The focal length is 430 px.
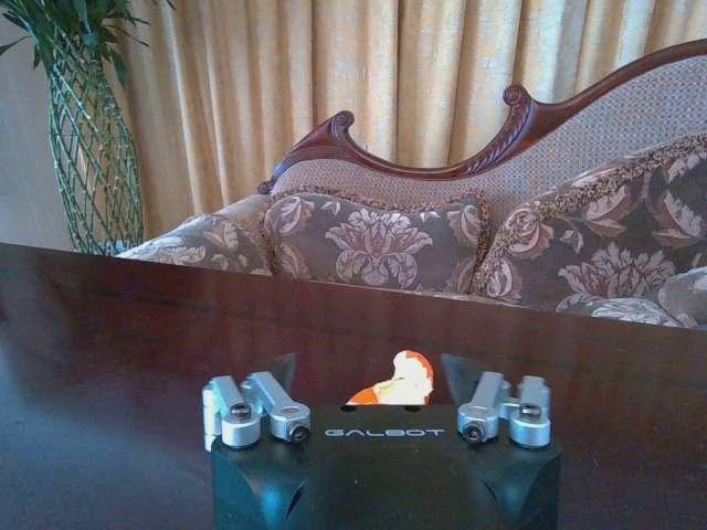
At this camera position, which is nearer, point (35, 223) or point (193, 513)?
point (193, 513)

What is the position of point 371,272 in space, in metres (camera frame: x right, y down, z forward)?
(0.069, 0.013, 1.307)

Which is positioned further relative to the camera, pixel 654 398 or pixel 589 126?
pixel 589 126

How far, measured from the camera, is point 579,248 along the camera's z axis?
3.638 ft

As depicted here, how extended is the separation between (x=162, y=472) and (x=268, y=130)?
2.12 m

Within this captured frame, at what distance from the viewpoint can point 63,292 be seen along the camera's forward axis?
381 mm

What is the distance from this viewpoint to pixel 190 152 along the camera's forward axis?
7.460ft

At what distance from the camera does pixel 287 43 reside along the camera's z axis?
77.68 inches

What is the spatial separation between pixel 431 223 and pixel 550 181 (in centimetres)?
37.9

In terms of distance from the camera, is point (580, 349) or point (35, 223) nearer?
point (580, 349)

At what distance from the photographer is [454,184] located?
4.619 ft

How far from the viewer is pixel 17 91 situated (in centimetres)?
217.6

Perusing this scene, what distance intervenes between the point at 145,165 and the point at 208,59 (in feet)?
2.33

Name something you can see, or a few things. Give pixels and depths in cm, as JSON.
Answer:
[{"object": "trash", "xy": [400, 379], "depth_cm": 22.5}]

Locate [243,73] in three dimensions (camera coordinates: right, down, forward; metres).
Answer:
(-0.508, -0.941, 2.081)

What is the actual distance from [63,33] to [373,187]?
1230mm

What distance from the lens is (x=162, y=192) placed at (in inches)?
97.23

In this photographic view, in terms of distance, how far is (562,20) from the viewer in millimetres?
1600
